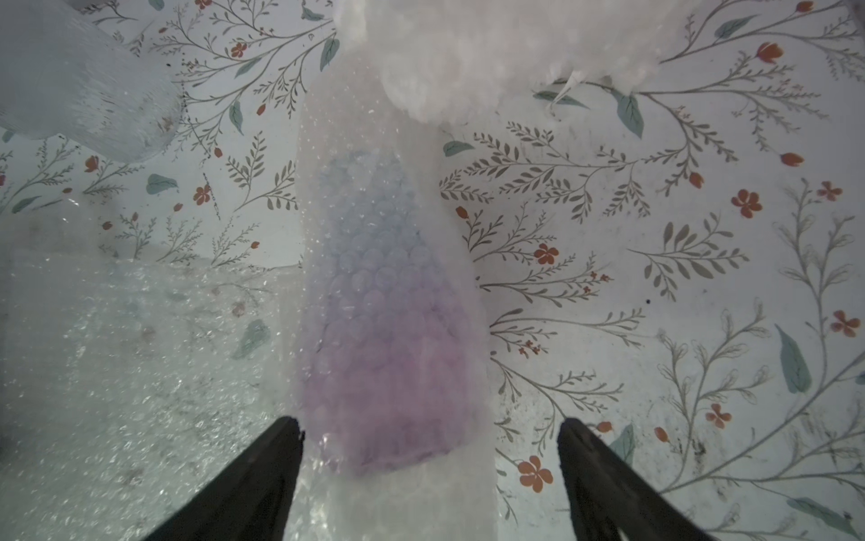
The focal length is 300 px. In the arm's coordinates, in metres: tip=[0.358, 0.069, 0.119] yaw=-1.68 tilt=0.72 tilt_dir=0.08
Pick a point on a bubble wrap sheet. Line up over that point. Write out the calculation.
Bubble wrap sheet: at (401, 380)
Spot straight below the gripper: (438, 423)
Gap right in the picture ≈ -0.014 m
Gap up in the picture ≈ 0.015 m
Picture right, in the arm's axes = (cos(yaw), sin(yaw)) = (cos(-1.68), sin(-1.68)) = (-0.109, -0.994)
Picture up, in the arm's axes = (-sin(yaw), cos(yaw)) = (0.994, -0.109)
Move = gap right × picture right + gap up × picture up = -0.014 × (-0.109, -0.994) + 0.015 × (0.994, -0.109) = (0.016, 0.012) m
New position = tip + move = (0.358, 0.069) + (0.016, 0.012) = (0.374, 0.081) m
Distance to move = √(0.016² + 0.012²) = 0.02000 m
Lined up to begin with (within 0.02 m)? 0.02000 ≥ 0.02, so no
